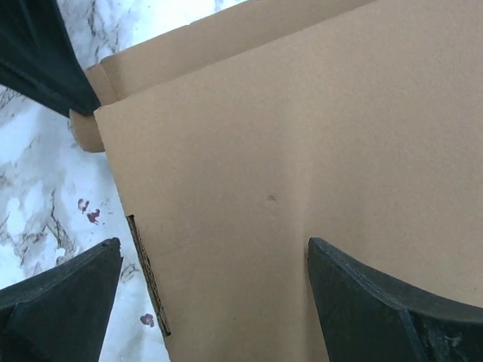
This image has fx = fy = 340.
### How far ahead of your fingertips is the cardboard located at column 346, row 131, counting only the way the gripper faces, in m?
0.042 metres

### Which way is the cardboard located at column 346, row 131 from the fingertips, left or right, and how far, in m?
right 0.061 metres

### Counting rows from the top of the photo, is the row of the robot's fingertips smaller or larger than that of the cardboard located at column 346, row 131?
larger

